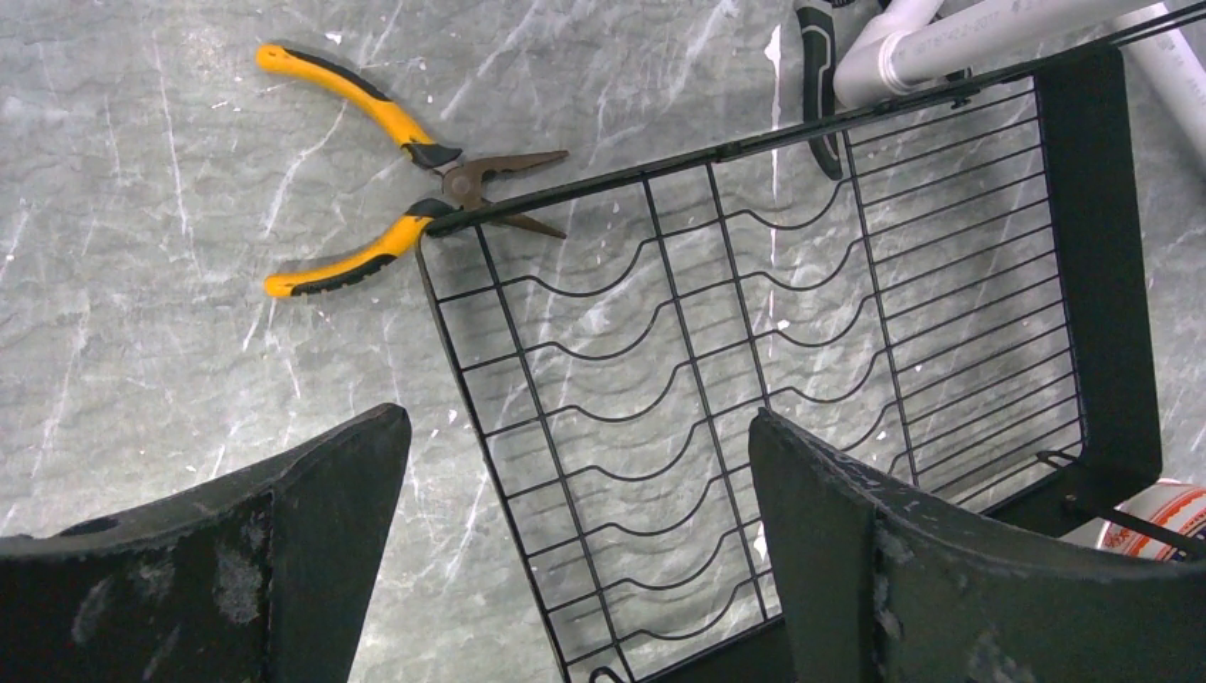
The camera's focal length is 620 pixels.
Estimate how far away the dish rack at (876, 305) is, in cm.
37.8
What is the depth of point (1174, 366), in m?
0.491
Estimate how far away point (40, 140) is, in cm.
26.4
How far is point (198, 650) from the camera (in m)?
0.073
